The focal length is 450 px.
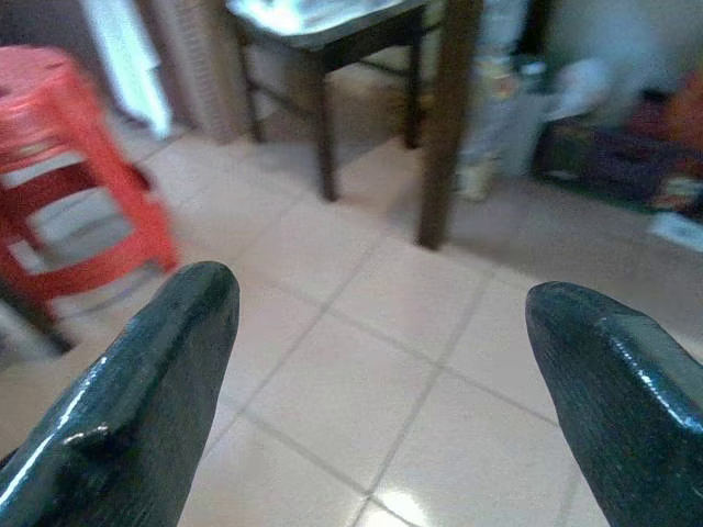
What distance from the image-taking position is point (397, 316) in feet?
3.200

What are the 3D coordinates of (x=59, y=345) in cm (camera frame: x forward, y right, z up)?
(90.7, -61.1, -17.4)

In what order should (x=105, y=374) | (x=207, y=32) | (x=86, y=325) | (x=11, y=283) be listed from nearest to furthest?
(x=105, y=374) → (x=11, y=283) → (x=86, y=325) → (x=207, y=32)

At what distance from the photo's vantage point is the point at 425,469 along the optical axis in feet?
2.570

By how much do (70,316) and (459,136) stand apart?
0.923 meters

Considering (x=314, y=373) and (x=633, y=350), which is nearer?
(x=633, y=350)

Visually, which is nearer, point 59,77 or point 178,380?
point 178,380

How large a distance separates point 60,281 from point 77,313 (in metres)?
0.126

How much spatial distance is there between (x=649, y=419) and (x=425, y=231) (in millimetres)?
1007

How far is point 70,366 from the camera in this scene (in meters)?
0.909

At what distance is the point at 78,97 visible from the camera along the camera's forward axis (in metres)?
0.819

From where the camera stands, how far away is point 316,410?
85.4 cm

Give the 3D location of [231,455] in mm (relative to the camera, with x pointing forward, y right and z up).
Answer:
(807, -231, -353)

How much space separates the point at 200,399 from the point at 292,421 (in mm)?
818

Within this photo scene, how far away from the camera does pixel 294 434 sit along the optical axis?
0.828 metres

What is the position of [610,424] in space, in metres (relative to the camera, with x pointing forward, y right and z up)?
(0.071, 0.040, -0.026)

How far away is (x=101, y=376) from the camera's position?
6.1 cm

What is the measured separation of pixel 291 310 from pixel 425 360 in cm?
31.1

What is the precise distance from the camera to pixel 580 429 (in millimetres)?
80

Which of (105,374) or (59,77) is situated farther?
(59,77)

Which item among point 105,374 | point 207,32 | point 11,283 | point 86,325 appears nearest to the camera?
point 105,374

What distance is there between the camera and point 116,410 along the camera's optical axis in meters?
0.057

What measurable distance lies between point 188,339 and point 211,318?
11mm
